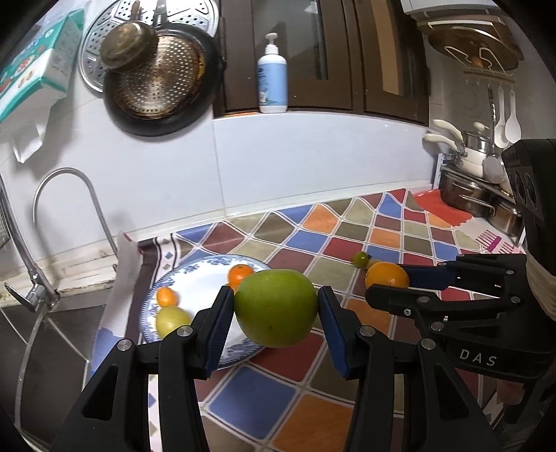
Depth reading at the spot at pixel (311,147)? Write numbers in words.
Forty-three centimetres

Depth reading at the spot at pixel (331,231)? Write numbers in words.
Forty-five centimetres

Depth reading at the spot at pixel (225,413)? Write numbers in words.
Fifteen centimetres

